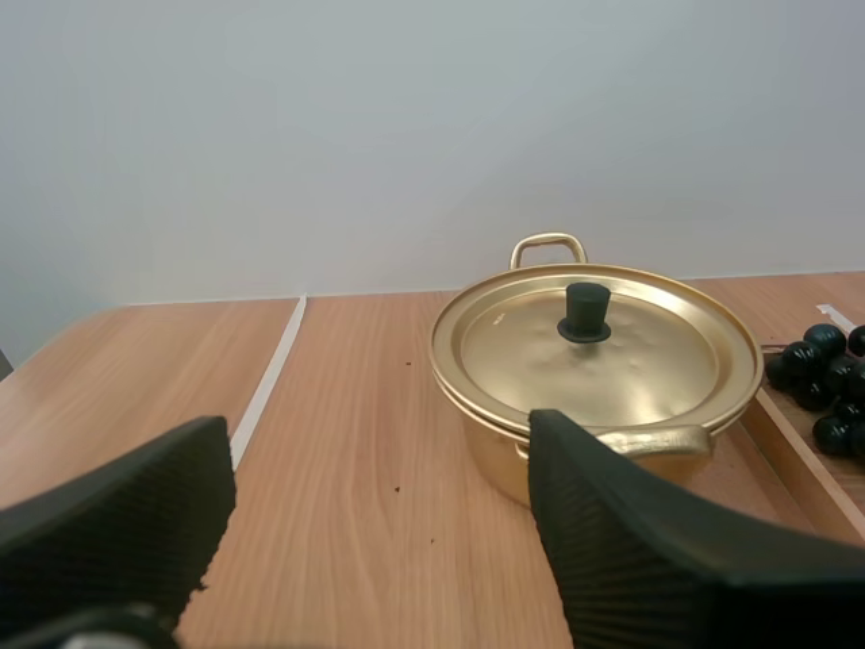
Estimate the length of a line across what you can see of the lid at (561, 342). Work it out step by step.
True size ≈ 16.6 cm
Endpoints: (455, 297), (735, 416)
Apparent size = √((735 - 455)² + (416 - 297)²) = 304 px
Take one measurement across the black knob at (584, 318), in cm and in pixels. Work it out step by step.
True size ≈ 3.1 cm
Endpoints: (584, 283), (584, 342)
Apparent size = 342 - 283 = 59 px
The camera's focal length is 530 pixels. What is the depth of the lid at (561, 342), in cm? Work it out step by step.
Depth = focal length × true size / apparent size = 530 × 16.6 / 304 = 28.9 cm
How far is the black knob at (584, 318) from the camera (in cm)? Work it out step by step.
Depth = focal length × true size / apparent size = 530 × 3.1 / 59 = 27.8 cm
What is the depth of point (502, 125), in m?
0.427
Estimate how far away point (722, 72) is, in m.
0.404
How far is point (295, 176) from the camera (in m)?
0.450
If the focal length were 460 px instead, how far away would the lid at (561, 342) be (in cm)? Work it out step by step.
Depth = focal length × true size / apparent size = 460 × 16.6 / 304 = 25.1 cm
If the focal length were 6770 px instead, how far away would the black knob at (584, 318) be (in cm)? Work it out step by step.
Depth = focal length × true size / apparent size = 6770 × 3.1 / 59 = 355.7 cm
